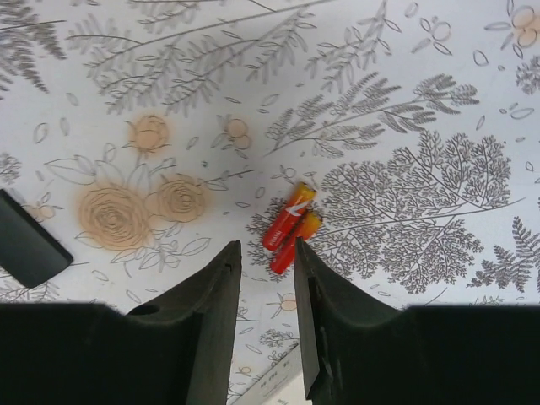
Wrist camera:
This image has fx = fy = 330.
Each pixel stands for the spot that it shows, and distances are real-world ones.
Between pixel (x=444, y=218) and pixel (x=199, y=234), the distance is one hundred forty-five millimetres.
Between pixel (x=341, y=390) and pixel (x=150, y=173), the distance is one hundred fifty millimetres.
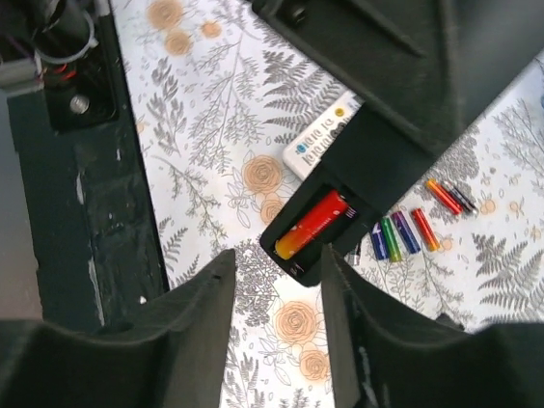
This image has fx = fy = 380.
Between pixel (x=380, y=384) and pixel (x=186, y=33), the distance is four hundred twenty-nine millimetres.
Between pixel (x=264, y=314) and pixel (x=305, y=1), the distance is two hundred eighty-four millimetres.
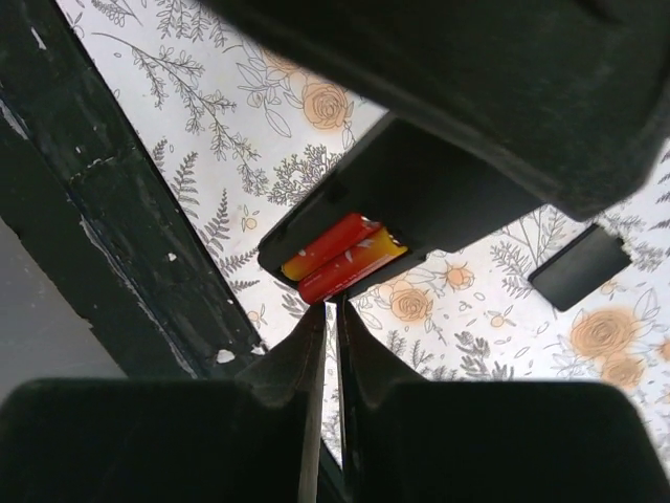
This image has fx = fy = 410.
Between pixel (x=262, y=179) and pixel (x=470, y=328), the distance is one hundred eighty-one millimetres.
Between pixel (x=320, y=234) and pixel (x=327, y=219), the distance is nine millimetres.
